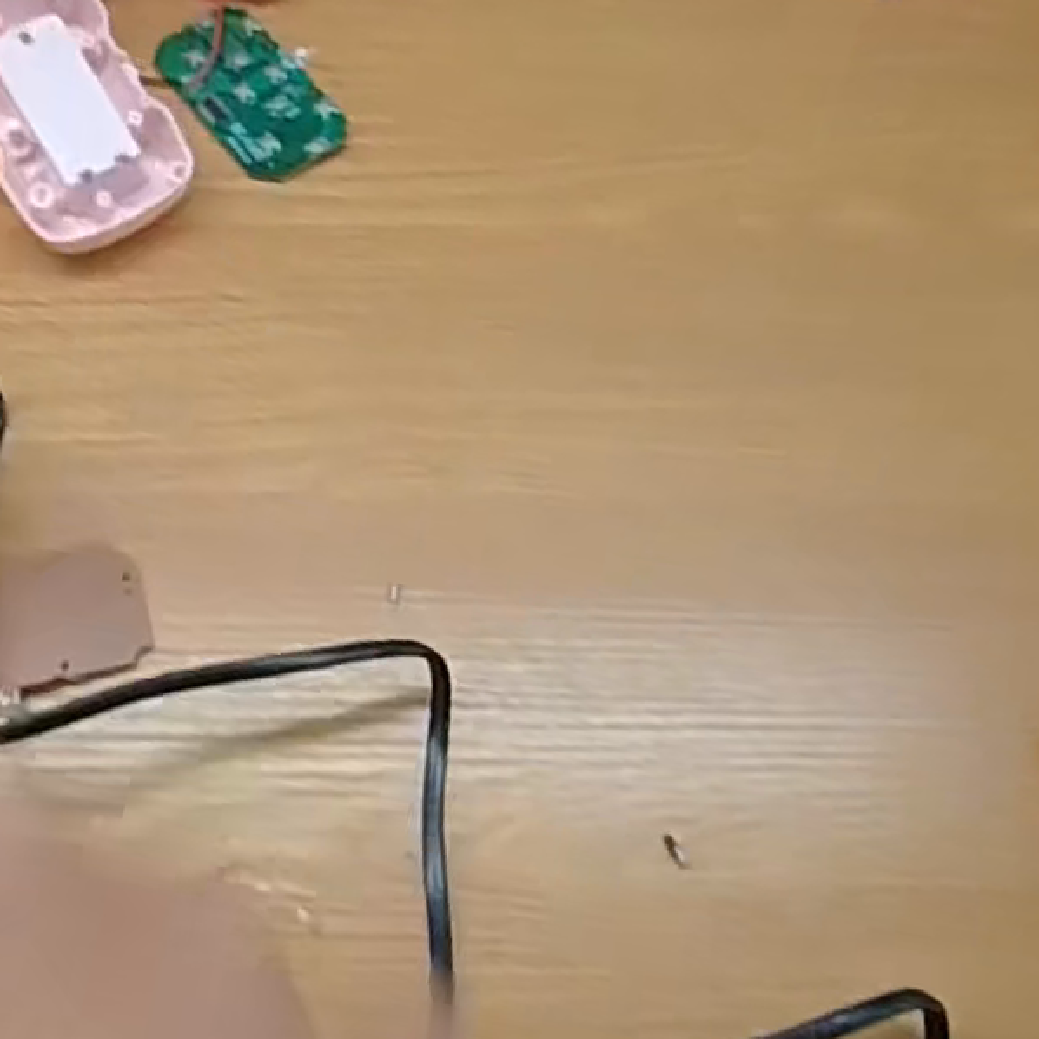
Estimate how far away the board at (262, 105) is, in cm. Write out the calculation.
Edge pixels: (185, 24), (312, 169)
Actual span ~ 6.4 cm
Span in pixels = sqrt((312 - 185)**2 + (169 - 24)**2) = 193 px
Focal length ~ 1160 px
Distance = focal length * actual span / span in pixels = 1160 * 6.4 / 193 = 38.5 cm
